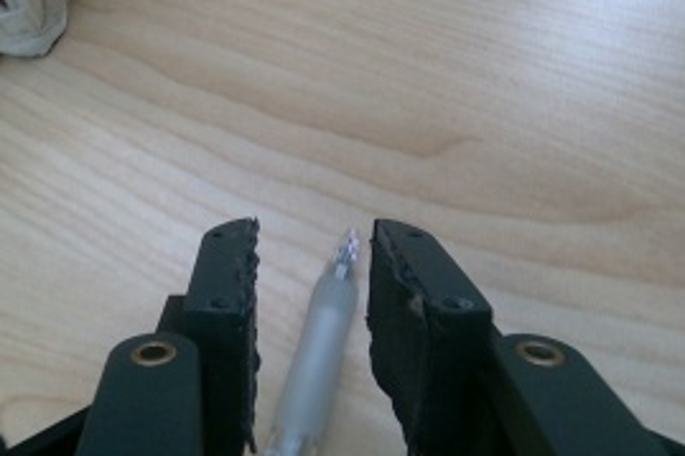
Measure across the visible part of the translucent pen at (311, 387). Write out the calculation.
True size ≈ 1.2 cm
Edges: (285, 379), (334, 394)
Size in the image = sqrt((334 - 285)^2 + (394 - 379)^2) = 51 px
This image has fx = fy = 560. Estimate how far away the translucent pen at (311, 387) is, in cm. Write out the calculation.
Depth = focal length * true size / size in the image = 560 * 1.2 / 51 = 13.2 cm
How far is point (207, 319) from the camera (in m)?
0.076
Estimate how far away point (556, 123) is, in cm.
16.7
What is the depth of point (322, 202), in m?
0.160
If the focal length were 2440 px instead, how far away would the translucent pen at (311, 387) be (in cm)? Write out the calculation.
Depth = focal length * true size / size in the image = 2440 * 1.2 / 51 = 57.4 cm
